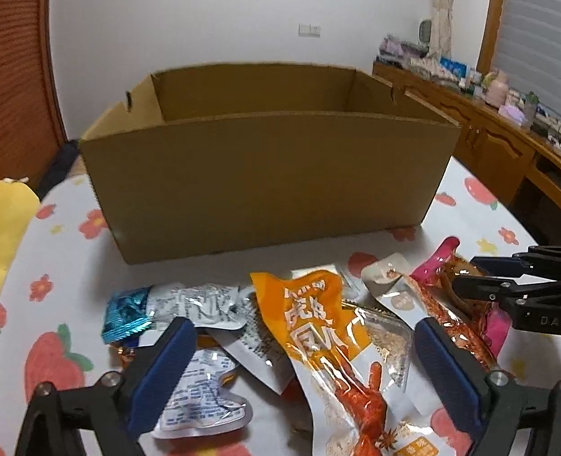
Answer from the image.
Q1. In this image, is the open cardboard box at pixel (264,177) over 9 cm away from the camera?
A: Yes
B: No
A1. A

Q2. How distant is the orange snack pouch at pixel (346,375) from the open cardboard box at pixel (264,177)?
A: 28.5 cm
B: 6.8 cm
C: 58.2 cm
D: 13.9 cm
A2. D

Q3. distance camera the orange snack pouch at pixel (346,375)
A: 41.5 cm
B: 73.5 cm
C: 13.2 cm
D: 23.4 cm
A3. C

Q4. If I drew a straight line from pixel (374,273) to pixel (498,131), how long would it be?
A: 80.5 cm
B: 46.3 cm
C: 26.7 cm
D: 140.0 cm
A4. D

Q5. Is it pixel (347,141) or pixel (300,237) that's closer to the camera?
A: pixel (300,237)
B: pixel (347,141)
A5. B

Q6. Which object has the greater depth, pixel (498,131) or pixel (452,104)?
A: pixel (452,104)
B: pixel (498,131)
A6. A

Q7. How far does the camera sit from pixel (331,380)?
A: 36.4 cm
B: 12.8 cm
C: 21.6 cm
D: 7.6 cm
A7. B

